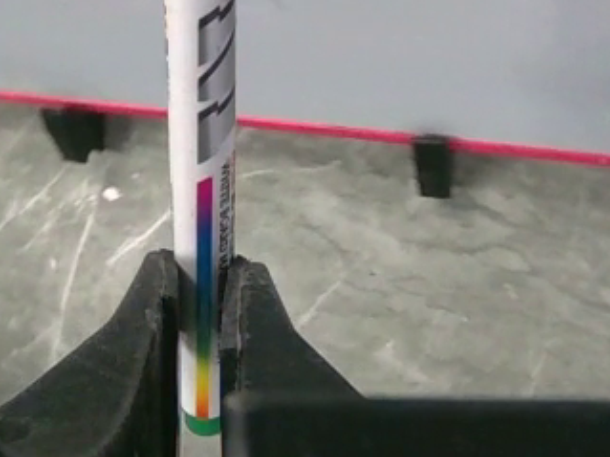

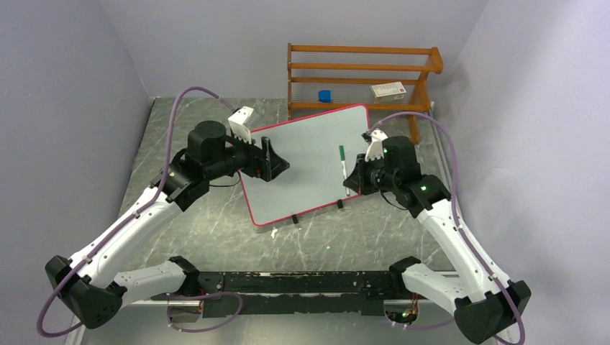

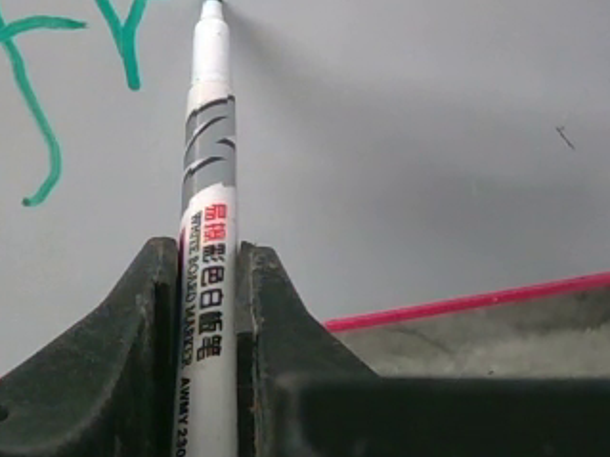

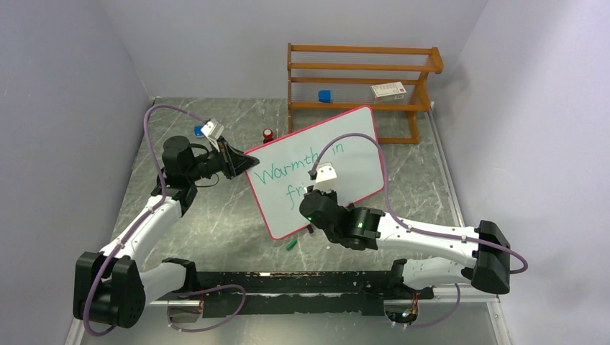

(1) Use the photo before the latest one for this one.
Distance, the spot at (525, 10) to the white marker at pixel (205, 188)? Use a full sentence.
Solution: The white marker at pixel (205, 188) lies at a distance from the spot at (525, 10) of about 10.2 cm.
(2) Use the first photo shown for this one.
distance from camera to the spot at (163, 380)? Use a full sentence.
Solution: The spot at (163, 380) lies at roughly 8.8 cm from the camera.
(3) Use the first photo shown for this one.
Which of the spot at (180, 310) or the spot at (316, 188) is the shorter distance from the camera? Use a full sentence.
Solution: Between the spot at (180, 310) and the spot at (316, 188), the one closer to the camera is the spot at (180, 310).
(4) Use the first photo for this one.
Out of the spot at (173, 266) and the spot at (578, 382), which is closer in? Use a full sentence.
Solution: Between the spot at (173, 266) and the spot at (578, 382), the one closer to the camera is the spot at (173, 266).
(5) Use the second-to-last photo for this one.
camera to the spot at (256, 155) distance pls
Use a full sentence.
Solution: The spot at (256, 155) is at a depth of 22.4 cm.
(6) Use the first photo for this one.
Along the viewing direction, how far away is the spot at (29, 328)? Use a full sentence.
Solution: The z-distance from the camera to the spot at (29, 328) is 40.1 cm.
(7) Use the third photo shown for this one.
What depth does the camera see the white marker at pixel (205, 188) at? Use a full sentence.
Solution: The estimated depth of the white marker at pixel (205, 188) from the camera is 14.5 cm.
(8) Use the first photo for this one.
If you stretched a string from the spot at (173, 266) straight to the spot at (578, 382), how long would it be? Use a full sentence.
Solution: Between the spot at (173, 266) and the spot at (578, 382), the distance is 24.0 cm.
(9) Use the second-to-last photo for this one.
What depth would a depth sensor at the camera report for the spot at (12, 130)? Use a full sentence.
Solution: The spot at (12, 130) is at a depth of 20.6 cm.
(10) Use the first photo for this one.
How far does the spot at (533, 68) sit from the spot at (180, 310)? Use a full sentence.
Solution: The estimated distance from the spot at (533, 68) to the spot at (180, 310) is 18.8 cm.
